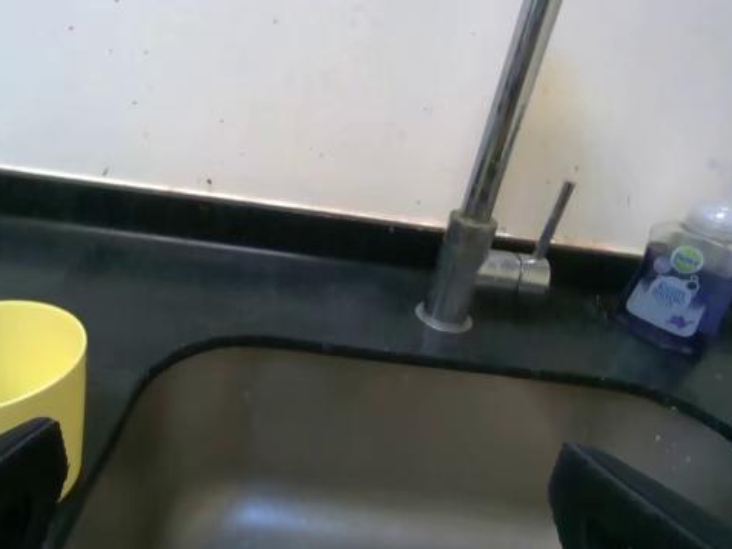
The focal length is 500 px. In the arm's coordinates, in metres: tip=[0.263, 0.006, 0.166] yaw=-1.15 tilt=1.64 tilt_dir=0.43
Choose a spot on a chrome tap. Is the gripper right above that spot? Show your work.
Chrome tap: pixel (479, 200)
Going straight down, the gripper lands: below the image
Gap right in the image ~ 0.104 m
Gap up in the image ~ 0.262 m
Image right, in the arm's axes = (cos(yaw), sin(yaw)) = (cos(-1.15), sin(-1.15)) = (0.408, -0.913)
Image up, in the arm's axes = (-sin(yaw), cos(yaw)) = (0.913, 0.408)
Move = gap right * image right + gap up * image up = 0.104 * (0.408, -0.913) + 0.262 * (0.913, 0.408) = (0.282, 0.012) m
Goal = tip + move = (0.263, 0.006) + (0.282, 0.012) = (0.545, 0.018) m
Distance to move = sqrt(0.282**2 + 0.012**2) = 0.282 m
Lined up (within 0.02 m)? 0.282 >= 0.02, so no
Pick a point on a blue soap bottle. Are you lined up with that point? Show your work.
Blue soap bottle: pixel (686, 284)
Going straight down, the gripper lands: below the image
Gap right in the image ~ 0.271 m
Gap up in the image ~ 0.262 m
Image right, in the arm's axes = (cos(yaw), sin(yaw)) = (cos(-1.15), sin(-1.15)) = (0.408, -0.913)
Image up, in the arm's axes = (-sin(yaw), cos(yaw)) = (0.913, 0.408)
Move = gap right * image right + gap up * image up = 0.271 * (0.408, -0.913) + 0.262 * (0.913, 0.408) = (0.350, -0.141) m
Goal = tip + move = (0.263, 0.006) + (0.350, -0.141) = (0.613, -0.135) m
Distance to move = sqrt(0.350**2 + (-0.141)**2) = 0.377 m
Lined up (within 0.02 m)? 0.377 >= 0.02, so no
